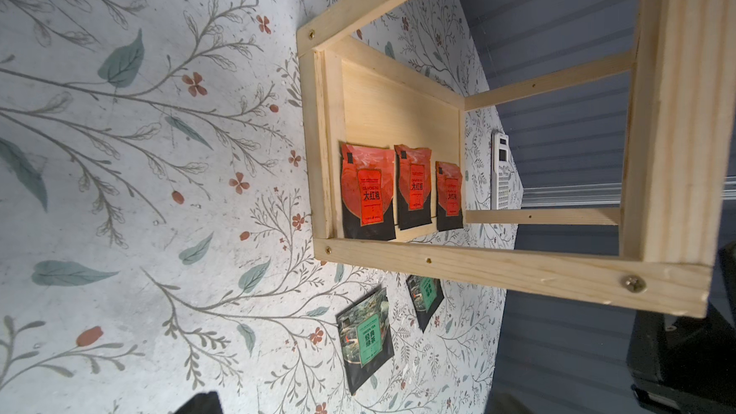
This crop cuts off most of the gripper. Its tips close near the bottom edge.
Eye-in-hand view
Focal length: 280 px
Operator: Along the approach direction, how far is the green label seen at [370, 347] past the fingertips? Use meters. Tell me briefly.
Robot: The green label seen at [370, 347]: 0.177m.
Operator: The gripper needs to line up with the green label seen at [370, 347]; what side-to-side move does that take? Use meters. Tell me briefly.
Robot: Close to 0.024m to the right.
